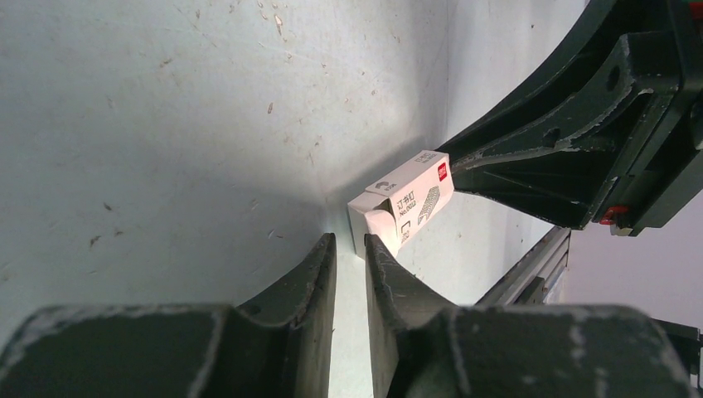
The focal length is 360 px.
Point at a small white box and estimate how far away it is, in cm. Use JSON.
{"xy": [401, 201], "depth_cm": 16.2}
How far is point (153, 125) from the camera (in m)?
0.095
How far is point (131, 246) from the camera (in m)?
0.094
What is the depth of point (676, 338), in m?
0.292
